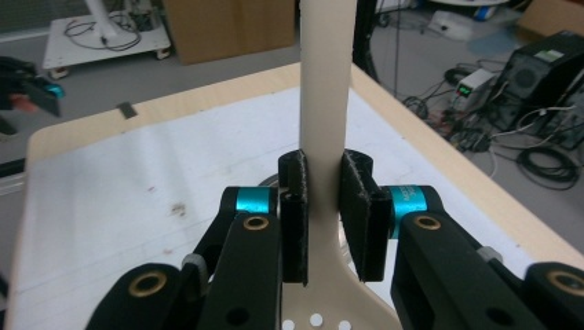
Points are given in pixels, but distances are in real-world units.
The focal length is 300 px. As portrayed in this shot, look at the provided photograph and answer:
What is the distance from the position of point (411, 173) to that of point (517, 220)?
0.454ft

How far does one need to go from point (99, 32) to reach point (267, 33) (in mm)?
1022

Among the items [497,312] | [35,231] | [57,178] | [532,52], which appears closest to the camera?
[497,312]

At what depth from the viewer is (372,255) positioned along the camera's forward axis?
78 millimetres

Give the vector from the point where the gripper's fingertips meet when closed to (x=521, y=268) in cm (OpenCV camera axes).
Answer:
(23.6, 10.5, 20.5)

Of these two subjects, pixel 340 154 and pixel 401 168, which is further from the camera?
pixel 401 168

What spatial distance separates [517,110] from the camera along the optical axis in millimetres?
1345

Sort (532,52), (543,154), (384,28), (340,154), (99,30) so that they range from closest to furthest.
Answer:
(340,154) < (532,52) < (543,154) < (99,30) < (384,28)

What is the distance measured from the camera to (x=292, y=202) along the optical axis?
2.98 inches

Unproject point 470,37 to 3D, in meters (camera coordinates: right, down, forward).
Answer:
(1.280, -0.910, 2.130)

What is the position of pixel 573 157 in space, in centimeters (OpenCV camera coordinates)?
(123.8, -3.1, 130.6)

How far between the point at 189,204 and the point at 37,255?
0.543ft

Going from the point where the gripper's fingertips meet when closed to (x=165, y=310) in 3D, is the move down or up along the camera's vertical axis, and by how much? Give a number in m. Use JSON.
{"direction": "down", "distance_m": 0.016}

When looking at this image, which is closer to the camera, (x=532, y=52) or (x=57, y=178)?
(x=57, y=178)

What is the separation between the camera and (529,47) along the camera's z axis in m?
1.270

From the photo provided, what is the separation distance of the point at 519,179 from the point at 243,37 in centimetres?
160.0

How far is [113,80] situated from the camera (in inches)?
65.80

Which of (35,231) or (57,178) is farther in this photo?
(57,178)

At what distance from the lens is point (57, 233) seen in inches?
13.50

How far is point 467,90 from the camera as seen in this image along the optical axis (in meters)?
1.439

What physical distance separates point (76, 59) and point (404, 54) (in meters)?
1.969

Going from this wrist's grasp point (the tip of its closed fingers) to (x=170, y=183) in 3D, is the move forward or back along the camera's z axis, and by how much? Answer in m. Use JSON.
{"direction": "forward", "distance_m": 0.280}

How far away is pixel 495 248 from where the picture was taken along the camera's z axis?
1.091ft

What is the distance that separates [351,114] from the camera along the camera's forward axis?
49.1 centimetres

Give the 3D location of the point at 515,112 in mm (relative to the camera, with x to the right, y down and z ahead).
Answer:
(1019, -239, 1351)

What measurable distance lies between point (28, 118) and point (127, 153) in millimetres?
1470

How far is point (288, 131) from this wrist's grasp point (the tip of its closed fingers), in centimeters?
35.5
